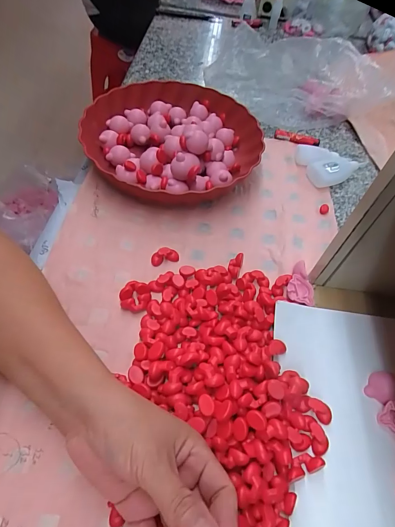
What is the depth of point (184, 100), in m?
0.418
